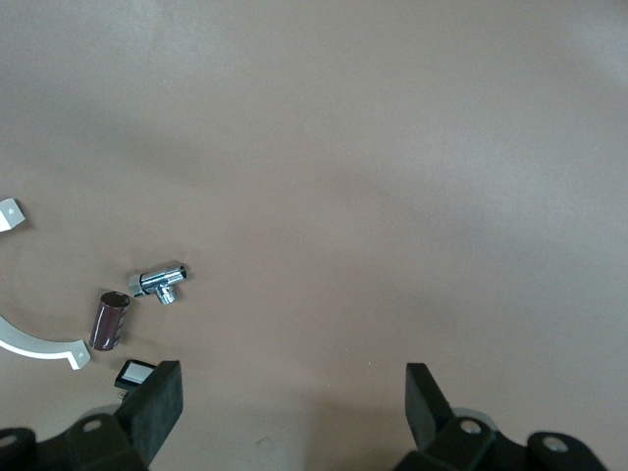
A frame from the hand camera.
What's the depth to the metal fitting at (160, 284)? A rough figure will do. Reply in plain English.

I'd say 408 mm.

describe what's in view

A wrist-camera view of a mostly empty beige-grey surface, with a shiny metal T-shaped piece, a dark brown cylinder, white parts cut off by the left edge, a small dark item with a pale face, and two black gripper fingers at the bottom.

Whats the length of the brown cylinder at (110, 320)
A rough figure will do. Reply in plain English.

Around 67 mm long.

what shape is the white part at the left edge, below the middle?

curved, like an arc

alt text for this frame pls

A few small parts lie at the left of a plain greyish-beige surface, with black gripper fingers at the bottom edge.

